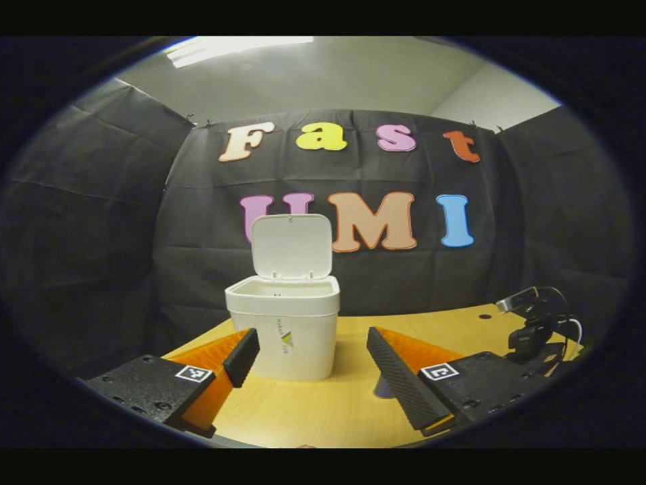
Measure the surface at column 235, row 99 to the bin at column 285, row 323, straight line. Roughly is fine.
~80 inches
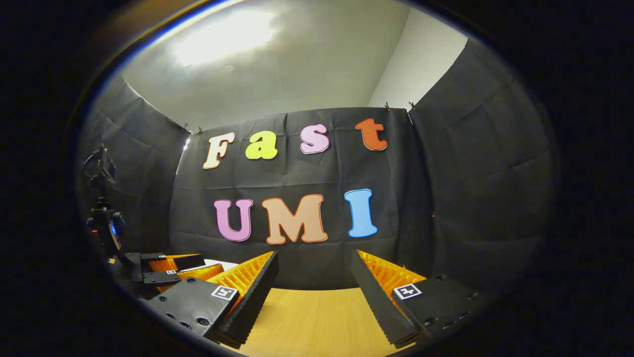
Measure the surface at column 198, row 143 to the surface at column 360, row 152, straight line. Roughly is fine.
~55 inches
